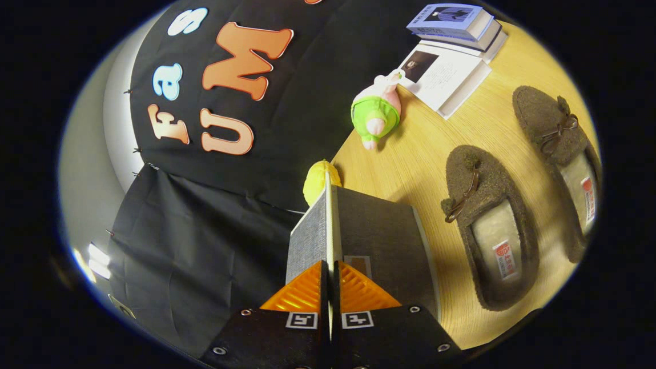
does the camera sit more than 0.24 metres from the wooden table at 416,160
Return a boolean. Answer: True
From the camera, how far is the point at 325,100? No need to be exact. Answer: About 0.66 metres.
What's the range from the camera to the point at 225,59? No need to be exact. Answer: About 0.48 metres.
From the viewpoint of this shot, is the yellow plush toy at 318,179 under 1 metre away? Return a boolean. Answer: True
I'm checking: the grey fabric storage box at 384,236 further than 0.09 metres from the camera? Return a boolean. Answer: True
